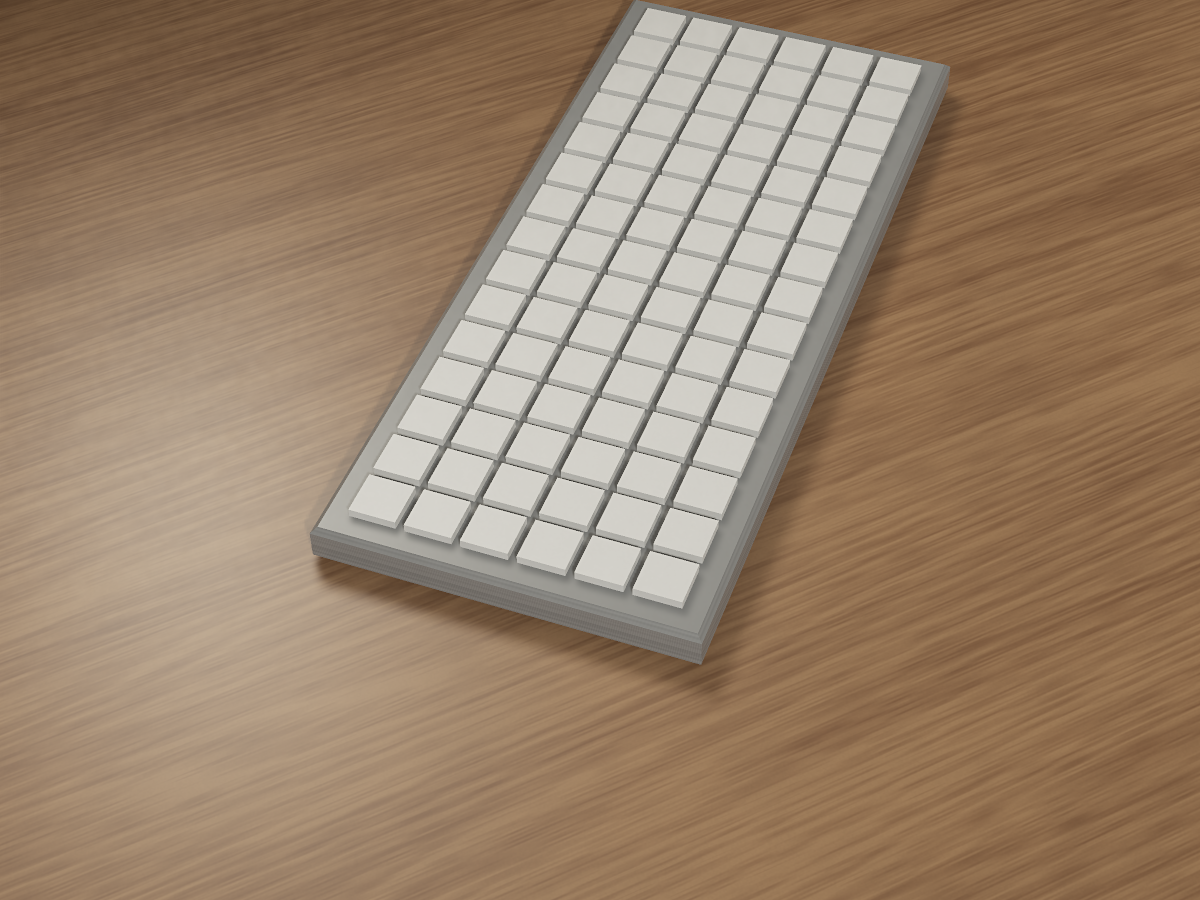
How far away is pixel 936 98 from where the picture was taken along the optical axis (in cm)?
85.5

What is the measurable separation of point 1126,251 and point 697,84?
17.2 centimetres

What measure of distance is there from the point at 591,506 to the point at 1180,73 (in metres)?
0.334

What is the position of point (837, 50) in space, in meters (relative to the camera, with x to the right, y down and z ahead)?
(0.092, -0.154, 0.868)

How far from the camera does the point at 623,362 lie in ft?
2.465

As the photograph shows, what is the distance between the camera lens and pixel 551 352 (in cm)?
75.5

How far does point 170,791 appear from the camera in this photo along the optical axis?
655 millimetres

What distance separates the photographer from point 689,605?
2.241ft

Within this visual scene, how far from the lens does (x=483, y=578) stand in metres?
0.693

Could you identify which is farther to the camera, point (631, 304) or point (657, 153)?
point (657, 153)

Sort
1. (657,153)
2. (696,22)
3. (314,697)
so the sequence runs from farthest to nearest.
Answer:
(696,22)
(657,153)
(314,697)

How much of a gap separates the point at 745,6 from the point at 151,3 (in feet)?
0.798

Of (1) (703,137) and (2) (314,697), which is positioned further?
(1) (703,137)

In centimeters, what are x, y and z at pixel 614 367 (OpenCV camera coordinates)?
(0.5, -2.8, 75.4)

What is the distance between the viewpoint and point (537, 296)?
77.7cm

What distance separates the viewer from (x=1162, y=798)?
0.650m

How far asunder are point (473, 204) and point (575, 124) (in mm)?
50
